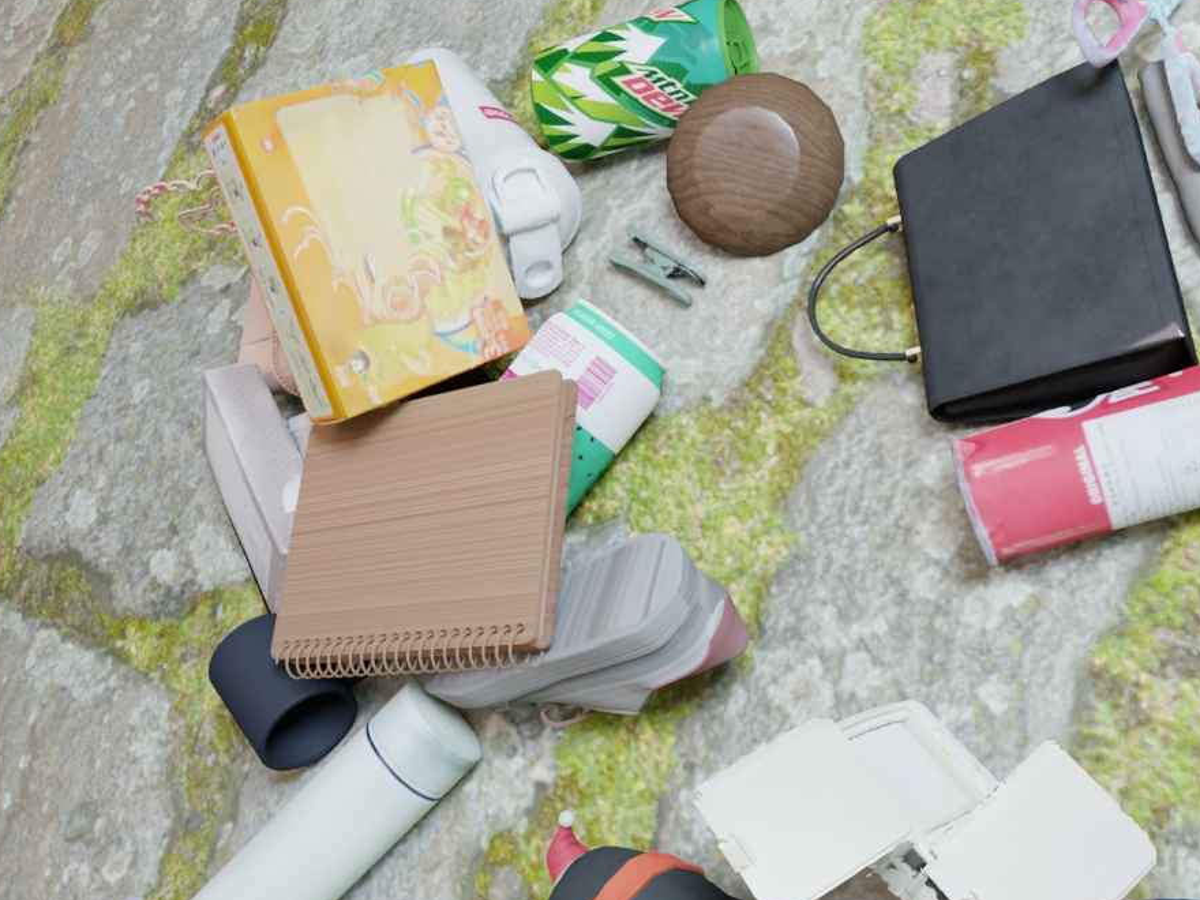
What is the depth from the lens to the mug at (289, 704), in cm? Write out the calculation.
Edge pixels: (225, 636), (335, 747)
Actual size parallel to the image plane ≈ 10.5 cm
Size in pixels = sqrt((335 - 225)^2 + (747 - 636)^2) = 156 px
Focal length ≈ 1250 px
Depth = focal length * actual size / size in pixels = 1250 * 10.5 / 156 = 84.1 cm
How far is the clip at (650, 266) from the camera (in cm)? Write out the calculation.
Edge pixels: (612, 250), (690, 305)
Actual size parallel to the image plane ≈ 6.4 cm
Size in pixels = sqrt((690 - 612)^2 + (305 - 250)^2) = 95 px
Depth = focal length * actual size / size in pixels = 1250 * 6.4 / 95 = 84.2 cm
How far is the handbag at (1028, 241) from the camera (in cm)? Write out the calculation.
Edge pixels: (809, 317), (1161, 211)
Actual size parallel to the image plane ≈ 20.9 cm
Size in pixels = sqrt((1161 - 809)^2 + (317 - 211)^2) = 368 px
Depth = focal length * actual size / size in pixels = 1250 * 20.9 / 368 = 71.0 cm
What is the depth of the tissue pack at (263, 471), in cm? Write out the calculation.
Edge pixels: (255, 365), (265, 604)
Actual size parallel to the image plane ≈ 17.1 cm
Size in pixels = sqrt((265 - 255)^2 + (604 - 365)^2) = 239 px
Depth = focal length * actual size / size in pixels = 1250 * 17.1 / 239 = 89.4 cm
